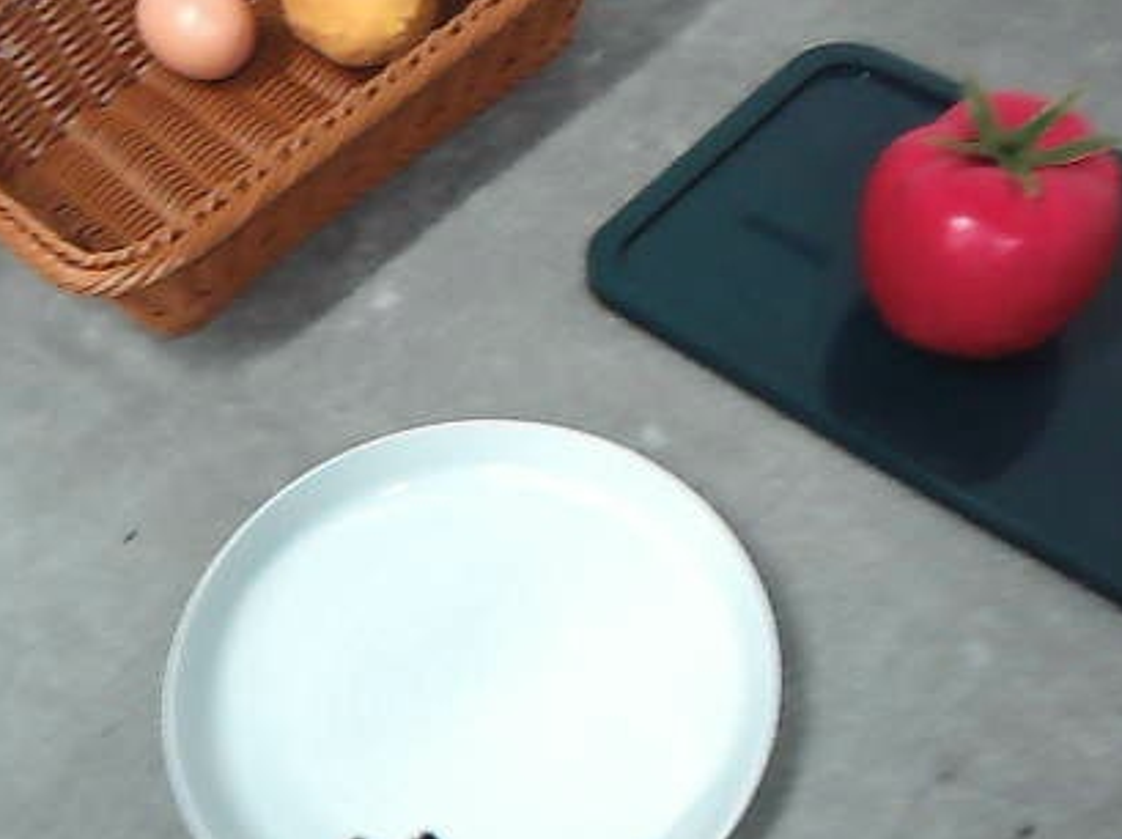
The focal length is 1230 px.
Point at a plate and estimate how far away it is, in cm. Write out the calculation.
Position in the image: (489, 637)
Edges: (164, 712), (777, 669)
Apparent size = sqrt((777 - 164)^2 + (712 - 669)^2) = 615 px
Actual size ≈ 18.6 cm
Depth = focal length * actual size / apparent size = 1230 * 18.6 / 615 = 37.2 cm
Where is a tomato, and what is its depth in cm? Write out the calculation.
Position in the image: (988, 215)
Edges: (975, 358), (1006, 91)
Apparent size = sqrt((1006 - 975)^2 + (358 - 91)^2) = 269 px
Actual size ≈ 8.3 cm
Depth = focal length * actual size / apparent size = 1230 * 8.3 / 269 = 38.0 cm
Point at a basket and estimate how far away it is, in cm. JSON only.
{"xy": [149, 187], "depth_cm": 53.8}
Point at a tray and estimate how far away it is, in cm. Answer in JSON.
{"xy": [1093, 448], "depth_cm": 39.2}
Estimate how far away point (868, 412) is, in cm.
41.3
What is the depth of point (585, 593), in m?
0.398
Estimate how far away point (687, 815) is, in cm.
35.2
